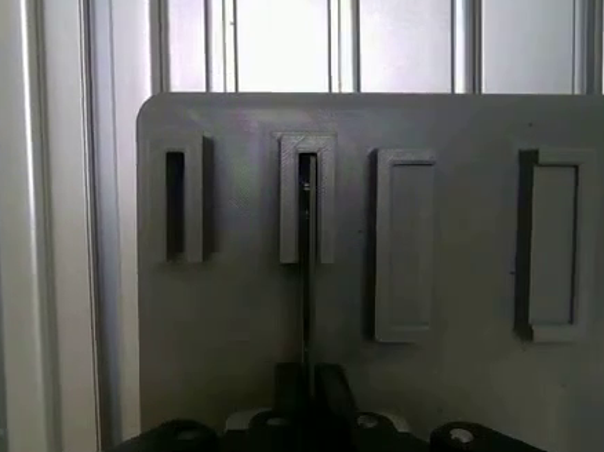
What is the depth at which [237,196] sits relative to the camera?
169 mm

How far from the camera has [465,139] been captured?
17.1cm

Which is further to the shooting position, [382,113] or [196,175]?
[382,113]

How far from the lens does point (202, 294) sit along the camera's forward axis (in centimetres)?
17.0

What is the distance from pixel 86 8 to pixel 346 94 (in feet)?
0.291

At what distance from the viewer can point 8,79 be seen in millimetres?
168

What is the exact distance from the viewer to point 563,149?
16.4 cm

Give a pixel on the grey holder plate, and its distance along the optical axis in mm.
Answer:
[224,332], 171 mm

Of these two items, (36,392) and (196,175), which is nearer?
(196,175)

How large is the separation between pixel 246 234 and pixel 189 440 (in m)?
0.081

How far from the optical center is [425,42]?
17.5 centimetres

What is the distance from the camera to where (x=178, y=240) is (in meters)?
0.150

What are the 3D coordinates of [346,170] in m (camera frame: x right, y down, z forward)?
(0.014, -0.017, 0.169)

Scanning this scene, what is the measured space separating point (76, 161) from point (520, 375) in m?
0.158

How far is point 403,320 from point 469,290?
0.025 meters

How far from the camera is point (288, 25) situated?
17.2 centimetres

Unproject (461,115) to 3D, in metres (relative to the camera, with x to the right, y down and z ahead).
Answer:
(0.049, -0.035, 0.171)

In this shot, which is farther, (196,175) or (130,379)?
(130,379)
